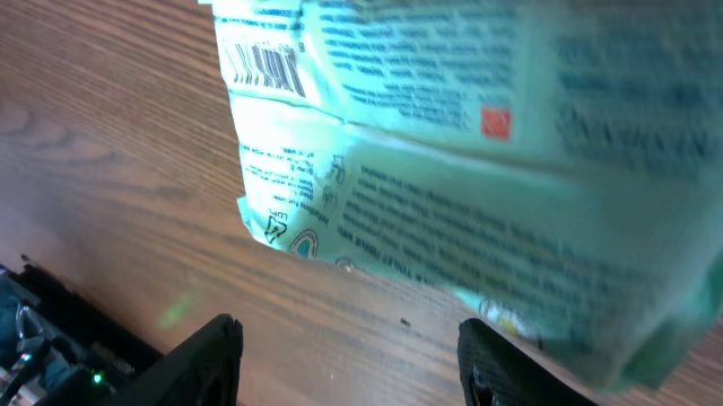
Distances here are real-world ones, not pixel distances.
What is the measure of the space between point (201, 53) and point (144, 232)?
13.0 cm

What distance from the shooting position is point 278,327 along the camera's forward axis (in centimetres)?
18.9

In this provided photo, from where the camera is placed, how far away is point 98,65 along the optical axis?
0.148m

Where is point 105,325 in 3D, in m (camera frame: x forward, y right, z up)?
(0.322, -0.224, -0.110)

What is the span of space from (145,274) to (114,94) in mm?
130

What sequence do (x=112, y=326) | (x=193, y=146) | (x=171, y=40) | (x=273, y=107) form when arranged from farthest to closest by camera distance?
(x=112, y=326)
(x=193, y=146)
(x=171, y=40)
(x=273, y=107)

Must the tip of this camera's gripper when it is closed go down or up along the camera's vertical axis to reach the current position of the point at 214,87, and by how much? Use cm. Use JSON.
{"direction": "up", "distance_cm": 7.4}

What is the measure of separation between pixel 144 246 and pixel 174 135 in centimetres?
10.0

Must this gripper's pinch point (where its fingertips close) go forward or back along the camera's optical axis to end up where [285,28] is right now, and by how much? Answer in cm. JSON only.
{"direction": "back", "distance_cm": 1.7}

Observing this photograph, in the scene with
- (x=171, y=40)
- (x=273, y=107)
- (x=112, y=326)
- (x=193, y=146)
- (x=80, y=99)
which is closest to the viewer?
(x=273, y=107)

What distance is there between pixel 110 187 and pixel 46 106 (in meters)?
0.049

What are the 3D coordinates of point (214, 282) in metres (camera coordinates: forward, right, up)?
(0.198, -0.078, -0.044)

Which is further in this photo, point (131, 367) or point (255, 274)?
point (131, 367)

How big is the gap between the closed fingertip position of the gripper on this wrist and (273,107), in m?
0.062

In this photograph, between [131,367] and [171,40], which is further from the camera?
[131,367]

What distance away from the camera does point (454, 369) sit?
0.142 meters

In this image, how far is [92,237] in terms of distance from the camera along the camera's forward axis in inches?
9.69

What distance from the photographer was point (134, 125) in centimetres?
15.7

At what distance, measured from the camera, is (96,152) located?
0.185m

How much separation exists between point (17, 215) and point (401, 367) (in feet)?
1.108

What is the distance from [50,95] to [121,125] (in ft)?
0.169

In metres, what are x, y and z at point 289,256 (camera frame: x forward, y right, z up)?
(0.154, -0.029, -0.023)

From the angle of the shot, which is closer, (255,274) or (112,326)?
(255,274)

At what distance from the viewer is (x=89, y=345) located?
0.302m

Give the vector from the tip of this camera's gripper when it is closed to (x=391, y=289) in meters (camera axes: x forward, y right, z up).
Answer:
(0.040, 0.012, 0.002)

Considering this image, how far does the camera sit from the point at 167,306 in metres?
0.246

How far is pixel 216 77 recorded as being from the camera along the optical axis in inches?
4.79
